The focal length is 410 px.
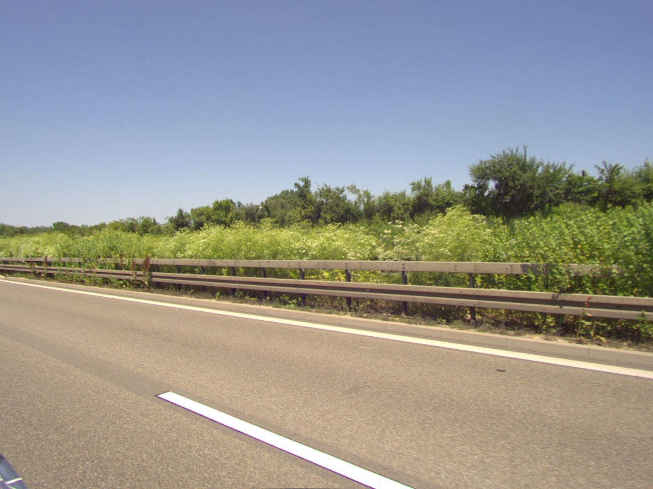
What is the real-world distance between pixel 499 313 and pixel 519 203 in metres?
27.0

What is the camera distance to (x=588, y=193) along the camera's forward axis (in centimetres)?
2889

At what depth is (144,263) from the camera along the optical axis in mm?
13762

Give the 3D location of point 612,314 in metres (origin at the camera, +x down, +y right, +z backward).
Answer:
(0.92, 3.88, -5.77)

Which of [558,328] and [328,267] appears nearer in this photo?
[558,328]

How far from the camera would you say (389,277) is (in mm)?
9947

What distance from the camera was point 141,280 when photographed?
44.6ft

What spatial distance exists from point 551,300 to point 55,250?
2236 centimetres

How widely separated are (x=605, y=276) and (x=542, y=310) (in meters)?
0.94

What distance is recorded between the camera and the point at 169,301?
11.5m

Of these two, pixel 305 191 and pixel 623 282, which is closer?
pixel 623 282

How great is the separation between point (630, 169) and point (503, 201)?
24.8ft

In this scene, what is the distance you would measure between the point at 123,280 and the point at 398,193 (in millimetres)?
27862

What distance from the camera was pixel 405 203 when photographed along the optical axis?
36702mm

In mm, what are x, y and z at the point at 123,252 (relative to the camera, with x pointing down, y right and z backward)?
(279, -7291, -14243)

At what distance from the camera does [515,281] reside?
7.04m

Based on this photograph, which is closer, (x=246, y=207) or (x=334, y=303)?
(x=334, y=303)

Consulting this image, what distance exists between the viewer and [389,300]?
25.6 ft

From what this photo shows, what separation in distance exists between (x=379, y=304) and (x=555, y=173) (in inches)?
948

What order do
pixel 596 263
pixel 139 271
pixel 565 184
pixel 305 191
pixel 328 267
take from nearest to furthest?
1. pixel 596 263
2. pixel 328 267
3. pixel 139 271
4. pixel 565 184
5. pixel 305 191

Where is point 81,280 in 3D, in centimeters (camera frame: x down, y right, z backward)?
(147, -1023, -1644)

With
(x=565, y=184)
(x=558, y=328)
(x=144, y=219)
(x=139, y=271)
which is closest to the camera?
(x=558, y=328)

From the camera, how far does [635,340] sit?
19.3 ft
